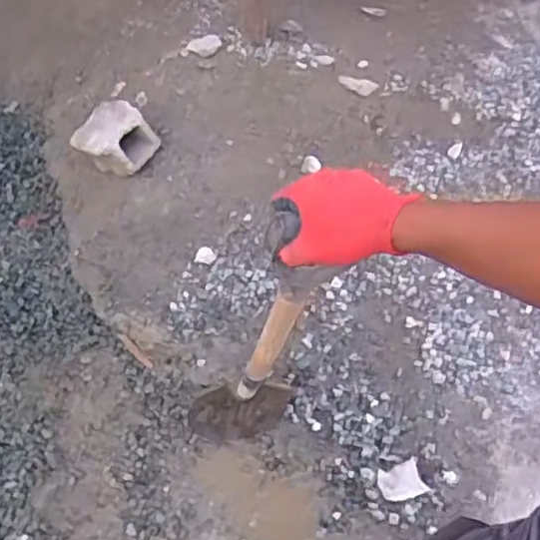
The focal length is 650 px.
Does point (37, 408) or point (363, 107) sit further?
point (363, 107)

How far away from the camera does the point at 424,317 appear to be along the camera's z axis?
1605 mm

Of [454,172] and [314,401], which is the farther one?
[454,172]

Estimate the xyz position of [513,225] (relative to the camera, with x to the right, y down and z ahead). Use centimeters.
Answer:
(19.2, -3.5, 51.2)

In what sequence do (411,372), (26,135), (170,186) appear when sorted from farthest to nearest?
(26,135)
(170,186)
(411,372)

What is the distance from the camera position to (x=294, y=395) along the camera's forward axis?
155.5 centimetres

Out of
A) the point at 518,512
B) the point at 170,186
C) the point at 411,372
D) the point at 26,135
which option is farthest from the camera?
the point at 26,135

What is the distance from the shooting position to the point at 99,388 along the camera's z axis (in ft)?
5.076

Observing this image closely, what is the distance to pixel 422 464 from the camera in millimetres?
1441

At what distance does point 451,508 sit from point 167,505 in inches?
24.54

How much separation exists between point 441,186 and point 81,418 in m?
1.114

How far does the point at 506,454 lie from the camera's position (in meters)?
1.441

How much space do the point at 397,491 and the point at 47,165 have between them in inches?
51.11

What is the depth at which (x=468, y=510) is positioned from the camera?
1401 millimetres

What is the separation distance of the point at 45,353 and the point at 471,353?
40.28 inches

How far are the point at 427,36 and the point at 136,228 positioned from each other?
1106mm

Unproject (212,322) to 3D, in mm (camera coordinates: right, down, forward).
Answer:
(-143, 130, 1587)

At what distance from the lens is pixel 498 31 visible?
208.7cm

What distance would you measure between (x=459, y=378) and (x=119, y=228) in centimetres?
93.2

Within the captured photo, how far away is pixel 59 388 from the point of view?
1503mm

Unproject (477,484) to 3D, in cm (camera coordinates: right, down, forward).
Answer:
(45.3, 46.9, 141.5)

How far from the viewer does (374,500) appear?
1423mm

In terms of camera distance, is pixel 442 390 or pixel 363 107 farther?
pixel 363 107
